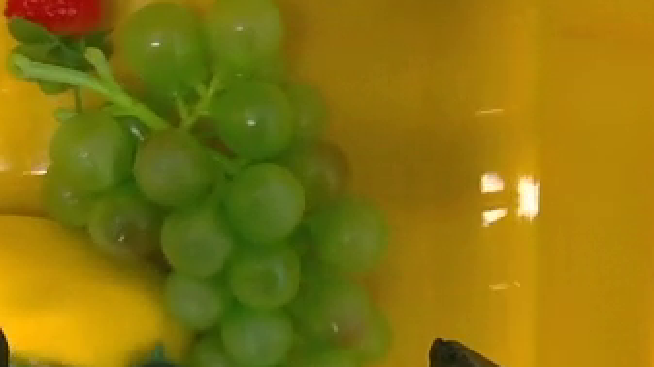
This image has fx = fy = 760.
Counting pixel columns from the left edge, does the grapes @ column 224, row 241 come before the middle column? Answer: yes
Would the grapes @ column 224, row 241 be on the right or left hand side of a person facing the camera head-on? Answer: right
Suppose the image is mirrored so that its left and right trade places. Is the tray @ column 598, row 24 then on the left or right side? Answer: left
